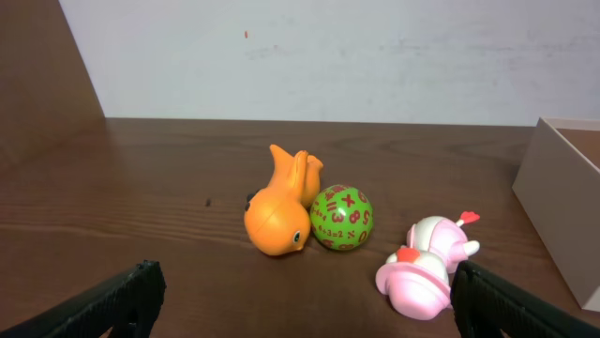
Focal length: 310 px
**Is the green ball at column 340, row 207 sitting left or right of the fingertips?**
Right

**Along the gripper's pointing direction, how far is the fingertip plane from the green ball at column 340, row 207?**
17.9 cm

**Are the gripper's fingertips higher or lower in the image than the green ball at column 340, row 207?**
Lower

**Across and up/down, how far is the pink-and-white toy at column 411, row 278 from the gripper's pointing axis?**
Right 8.8 cm and down 11.5 cm

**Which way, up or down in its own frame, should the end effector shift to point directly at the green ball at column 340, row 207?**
Down

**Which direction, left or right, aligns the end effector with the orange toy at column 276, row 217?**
Left

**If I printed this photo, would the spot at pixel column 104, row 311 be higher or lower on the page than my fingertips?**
Lower

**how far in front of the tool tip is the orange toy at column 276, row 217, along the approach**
17.4 cm

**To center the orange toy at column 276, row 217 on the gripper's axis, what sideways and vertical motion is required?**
Left 2.5 cm and down 9.9 cm

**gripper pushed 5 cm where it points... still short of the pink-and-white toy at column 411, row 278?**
Yes

